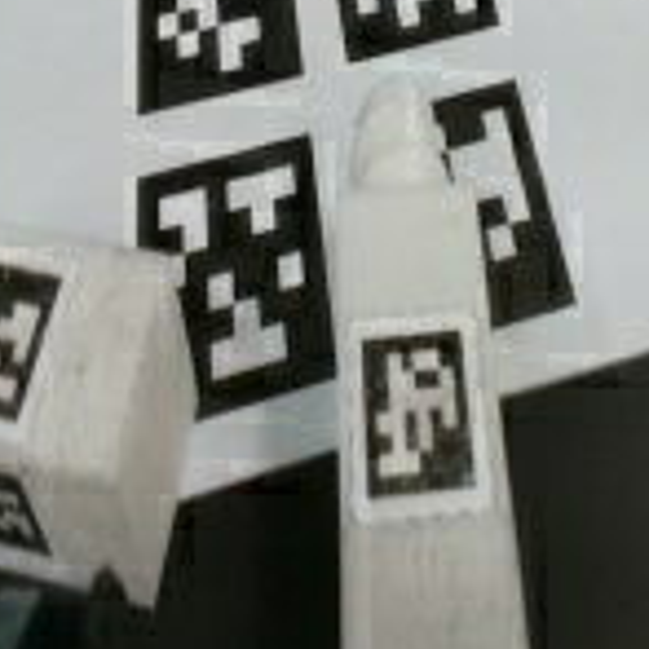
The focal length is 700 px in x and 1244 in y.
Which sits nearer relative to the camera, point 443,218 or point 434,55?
point 443,218

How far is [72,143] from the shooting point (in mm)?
201

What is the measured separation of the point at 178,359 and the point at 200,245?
0.114 feet

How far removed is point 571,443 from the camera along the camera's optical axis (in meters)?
0.157

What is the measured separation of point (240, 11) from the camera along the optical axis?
0.713ft

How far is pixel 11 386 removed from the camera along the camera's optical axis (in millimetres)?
137

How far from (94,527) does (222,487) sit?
0.030 metres

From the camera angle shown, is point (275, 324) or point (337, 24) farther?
point (337, 24)

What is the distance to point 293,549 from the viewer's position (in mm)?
154

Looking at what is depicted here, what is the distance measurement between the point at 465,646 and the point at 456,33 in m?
0.126

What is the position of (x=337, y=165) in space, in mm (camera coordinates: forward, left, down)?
(192, -4, -25)

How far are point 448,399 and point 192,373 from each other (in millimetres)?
63

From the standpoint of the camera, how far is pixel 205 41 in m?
0.213

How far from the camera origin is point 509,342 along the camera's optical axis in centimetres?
16.8

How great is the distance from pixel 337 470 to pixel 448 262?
0.039 metres

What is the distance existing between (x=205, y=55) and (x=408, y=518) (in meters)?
0.122

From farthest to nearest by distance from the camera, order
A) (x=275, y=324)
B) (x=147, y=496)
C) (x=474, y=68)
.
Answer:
(x=474, y=68) → (x=275, y=324) → (x=147, y=496)

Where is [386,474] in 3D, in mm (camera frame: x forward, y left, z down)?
(124, -11, 15)

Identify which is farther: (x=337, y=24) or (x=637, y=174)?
(x=337, y=24)

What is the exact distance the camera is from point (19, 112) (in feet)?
0.679

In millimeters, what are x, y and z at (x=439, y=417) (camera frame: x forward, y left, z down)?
(128, -21, 10)

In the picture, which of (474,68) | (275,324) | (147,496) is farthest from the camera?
(474,68)

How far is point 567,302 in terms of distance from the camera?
17.1 cm
